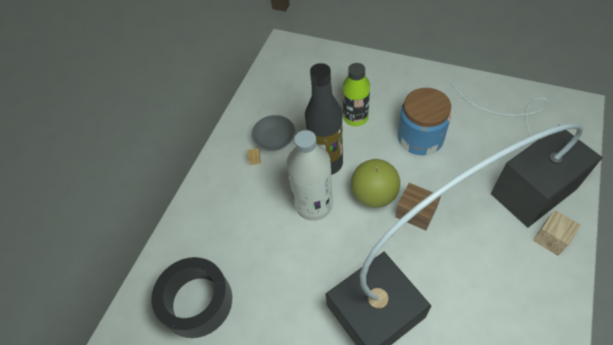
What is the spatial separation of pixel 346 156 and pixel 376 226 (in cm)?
15.1

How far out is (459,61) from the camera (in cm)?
181.5

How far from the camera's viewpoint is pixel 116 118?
178.9 centimetres

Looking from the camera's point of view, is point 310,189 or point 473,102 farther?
point 473,102

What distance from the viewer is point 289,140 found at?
2.873 feet

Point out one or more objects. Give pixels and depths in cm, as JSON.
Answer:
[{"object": "block", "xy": [411, 200], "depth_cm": 74.5}, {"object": "bottle", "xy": [356, 96], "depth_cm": 82.1}]

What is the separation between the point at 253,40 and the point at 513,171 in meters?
1.48

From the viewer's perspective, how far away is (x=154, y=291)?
2.279ft

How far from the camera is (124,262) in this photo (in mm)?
1461

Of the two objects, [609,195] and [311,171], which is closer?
[311,171]

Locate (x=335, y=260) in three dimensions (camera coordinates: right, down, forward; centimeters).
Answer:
(4.6, 14.2, 74.9)

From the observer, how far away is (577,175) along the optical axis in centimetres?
68.6

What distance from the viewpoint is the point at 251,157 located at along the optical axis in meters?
0.85

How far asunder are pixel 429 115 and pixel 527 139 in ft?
0.75

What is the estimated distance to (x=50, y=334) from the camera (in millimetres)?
1355

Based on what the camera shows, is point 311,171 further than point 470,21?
No

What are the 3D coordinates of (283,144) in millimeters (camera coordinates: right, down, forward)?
(-44, -53, 878)

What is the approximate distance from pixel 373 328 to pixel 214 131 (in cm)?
49.1
